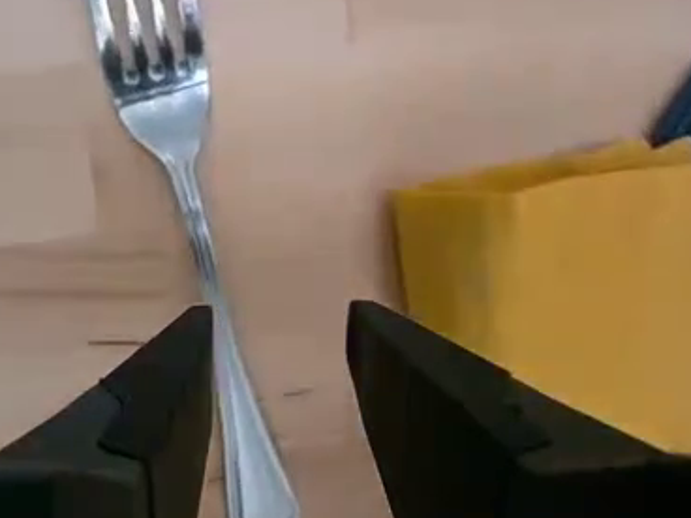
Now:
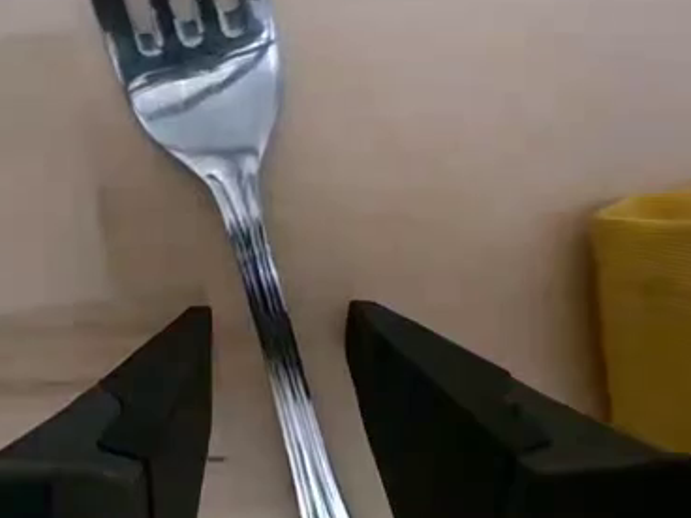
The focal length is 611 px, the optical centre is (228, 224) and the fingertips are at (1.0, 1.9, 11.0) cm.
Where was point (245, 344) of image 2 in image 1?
[178, 264]
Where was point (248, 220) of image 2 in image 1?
[190, 191]
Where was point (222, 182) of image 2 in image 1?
[175, 166]
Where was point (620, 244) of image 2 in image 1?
[416, 207]
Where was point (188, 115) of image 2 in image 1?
[155, 123]
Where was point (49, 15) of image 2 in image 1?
[63, 55]
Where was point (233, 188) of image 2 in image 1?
[181, 170]
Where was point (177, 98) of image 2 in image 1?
[148, 112]
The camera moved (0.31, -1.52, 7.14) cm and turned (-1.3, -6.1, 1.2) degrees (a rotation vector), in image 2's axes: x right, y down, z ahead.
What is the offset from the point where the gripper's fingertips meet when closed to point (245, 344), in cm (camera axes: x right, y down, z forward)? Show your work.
Same point in image 1: (178, 264)
Lens distortion: small
With the camera's turn undone = (178, 264) rotated by (1.3, 6.1, -1.2) degrees = (244, 250)
Disparity in y = 250 − 344 = -94 px
Pixels from centre = 250 − 224 = 26 px
Depth = (focal length × move down − pixels from centre × move ahead) / disparity = (611 × (-1.52) − 26 × 7.14) / (-94) = (-928.72 − 185.64) / (-94) = -1114.36 / (-94) = 11.9 cm
Right of the camera = (x − centre x) × depth / focal length = (245 − 228) × 11.9 / 611 = 0.3 cm
Down from the camera = (y − centre y) × depth / focal length = (344 − 224) × 11.9 / 611 = 2.3 cm
Offset = (right, down, depth) − fingertips = (0.3, 2.3, 11.9) − (1.0, 1.9, 11.0) = (-0.7, 0.4, 0.9) cm
Between the fingers? maybe
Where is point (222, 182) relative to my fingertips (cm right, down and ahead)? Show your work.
Same point in image 1: (175, 166)
Lens distortion: small, but the parallax is too slight for a reliable depth
Estimated depth ≈ 11.0 cm
Right of the camera = (x − centre x) × depth / focal length = (222 − 228) × 11.0 / 611 = -0.1 cm
Down from the camera = (y − centre y) × depth / focal length = (182 − 224) × 11.0 / 611 = -0.8 cm
Offset = (right, down, depth) − fingertips = (-0.1, -0.8, 11.0) − (1.0, 1.9, 11.0) = (-1.1, -2.7, 0.0) cm
Between the fingers? no
